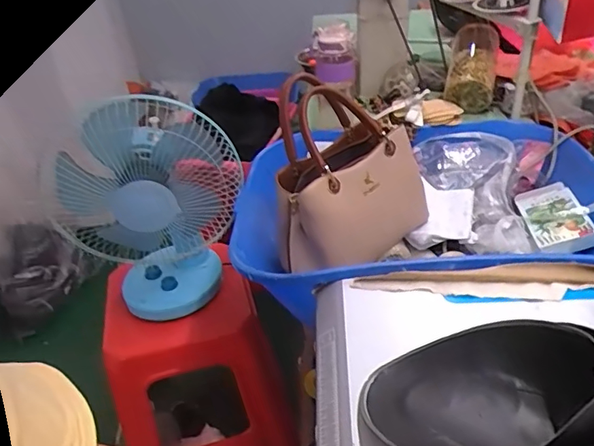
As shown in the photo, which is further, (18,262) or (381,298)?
(18,262)

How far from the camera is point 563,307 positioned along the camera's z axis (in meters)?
0.59

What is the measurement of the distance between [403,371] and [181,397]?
103.7 cm

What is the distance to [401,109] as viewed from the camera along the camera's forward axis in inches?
40.10

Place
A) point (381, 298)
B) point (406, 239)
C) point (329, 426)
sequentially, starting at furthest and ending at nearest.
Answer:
point (406, 239), point (381, 298), point (329, 426)

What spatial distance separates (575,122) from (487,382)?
2.430ft

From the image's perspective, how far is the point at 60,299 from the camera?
65.56 inches

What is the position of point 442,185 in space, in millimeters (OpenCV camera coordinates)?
(283, -72, 968)

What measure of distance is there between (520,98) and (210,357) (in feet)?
2.68

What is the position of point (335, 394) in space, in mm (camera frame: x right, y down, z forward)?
(41, 183, 531)

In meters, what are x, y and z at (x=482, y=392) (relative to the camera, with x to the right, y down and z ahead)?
(0.177, 0.162, 0.477)

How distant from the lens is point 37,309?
1.64 meters

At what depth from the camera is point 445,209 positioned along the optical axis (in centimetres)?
90.6

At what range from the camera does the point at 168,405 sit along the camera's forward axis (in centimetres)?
141.6

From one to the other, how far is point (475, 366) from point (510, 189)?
0.51 meters

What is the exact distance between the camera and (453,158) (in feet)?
3.22

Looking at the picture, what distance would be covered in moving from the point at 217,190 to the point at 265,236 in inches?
4.65

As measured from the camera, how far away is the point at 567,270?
61.1 cm

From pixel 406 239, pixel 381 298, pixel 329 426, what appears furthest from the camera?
pixel 406 239

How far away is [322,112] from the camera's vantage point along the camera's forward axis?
116.4 cm

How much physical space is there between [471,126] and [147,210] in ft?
2.17

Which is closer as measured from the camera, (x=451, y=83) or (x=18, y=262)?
(x=451, y=83)

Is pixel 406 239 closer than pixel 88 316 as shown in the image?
Yes
